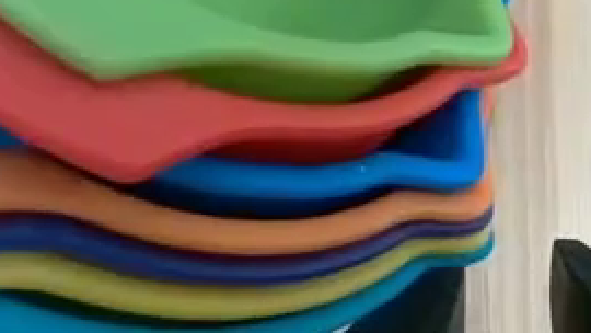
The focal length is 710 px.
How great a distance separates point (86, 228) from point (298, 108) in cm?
2.8

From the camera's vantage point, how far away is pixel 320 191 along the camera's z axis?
0.090 metres

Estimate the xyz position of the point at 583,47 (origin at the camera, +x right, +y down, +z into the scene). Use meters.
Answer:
(0.083, -0.035, 0.194)

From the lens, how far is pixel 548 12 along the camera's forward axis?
0.194m

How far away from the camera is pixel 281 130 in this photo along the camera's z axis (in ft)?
0.274

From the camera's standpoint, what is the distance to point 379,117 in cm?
8.8

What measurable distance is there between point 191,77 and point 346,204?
1.05 inches

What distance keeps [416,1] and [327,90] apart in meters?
0.021

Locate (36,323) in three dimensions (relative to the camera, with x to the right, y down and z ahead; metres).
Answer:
(-0.030, 0.019, 0.092)

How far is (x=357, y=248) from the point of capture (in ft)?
0.315

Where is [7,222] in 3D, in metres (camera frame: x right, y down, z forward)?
(-0.031, 0.006, 0.087)

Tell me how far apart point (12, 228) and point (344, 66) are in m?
0.041

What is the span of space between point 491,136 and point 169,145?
112 mm

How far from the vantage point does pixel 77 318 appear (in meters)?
0.093

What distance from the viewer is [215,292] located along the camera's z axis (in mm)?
93

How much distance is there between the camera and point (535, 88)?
18.2 cm

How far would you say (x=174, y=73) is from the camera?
0.268 feet
